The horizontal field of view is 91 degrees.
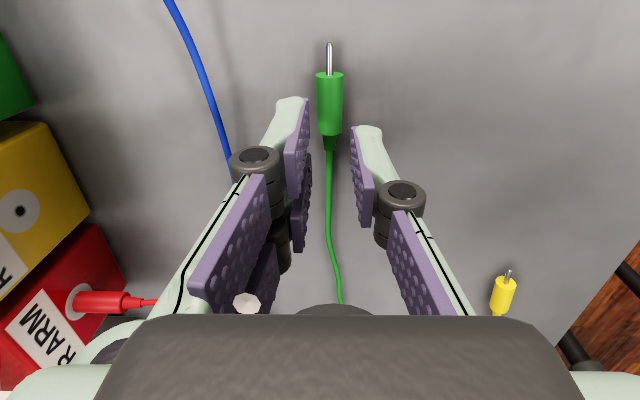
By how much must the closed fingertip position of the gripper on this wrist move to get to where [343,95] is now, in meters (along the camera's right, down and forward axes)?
(0.007, -0.038, 0.027)

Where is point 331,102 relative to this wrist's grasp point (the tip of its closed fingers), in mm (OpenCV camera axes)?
(1, -31, 17)

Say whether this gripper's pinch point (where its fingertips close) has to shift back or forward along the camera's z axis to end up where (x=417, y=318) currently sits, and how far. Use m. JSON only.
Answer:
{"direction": "back", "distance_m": 0.108}

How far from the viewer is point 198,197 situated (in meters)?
0.197

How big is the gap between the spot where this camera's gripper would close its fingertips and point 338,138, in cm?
4.5

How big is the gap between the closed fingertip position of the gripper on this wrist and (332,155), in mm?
40

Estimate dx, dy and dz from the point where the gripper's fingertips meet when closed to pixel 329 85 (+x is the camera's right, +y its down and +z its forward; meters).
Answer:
(0.000, -0.037, 0.012)

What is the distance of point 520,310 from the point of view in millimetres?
254

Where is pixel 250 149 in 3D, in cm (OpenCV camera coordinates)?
(-2.1, -1.5, 9.4)

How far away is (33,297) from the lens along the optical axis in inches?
6.47

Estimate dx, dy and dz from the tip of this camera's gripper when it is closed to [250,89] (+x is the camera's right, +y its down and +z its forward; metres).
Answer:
(-0.039, -0.040, 0.027)

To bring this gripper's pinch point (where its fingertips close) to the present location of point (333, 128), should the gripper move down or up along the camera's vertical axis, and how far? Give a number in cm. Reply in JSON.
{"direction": "up", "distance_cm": 2.0}

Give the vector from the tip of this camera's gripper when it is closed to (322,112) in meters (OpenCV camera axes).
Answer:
(-0.003, -0.027, 0.021)

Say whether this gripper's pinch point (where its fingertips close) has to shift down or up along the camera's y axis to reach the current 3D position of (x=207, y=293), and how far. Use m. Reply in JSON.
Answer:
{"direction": "down", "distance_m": 0.032}

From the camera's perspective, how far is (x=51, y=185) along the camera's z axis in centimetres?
17.3

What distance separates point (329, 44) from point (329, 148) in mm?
49

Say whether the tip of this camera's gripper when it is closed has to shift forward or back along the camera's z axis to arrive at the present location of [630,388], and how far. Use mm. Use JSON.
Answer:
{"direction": "back", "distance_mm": 94}

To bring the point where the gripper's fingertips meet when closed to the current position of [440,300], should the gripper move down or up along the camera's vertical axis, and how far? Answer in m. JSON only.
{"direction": "down", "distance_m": 0.036}
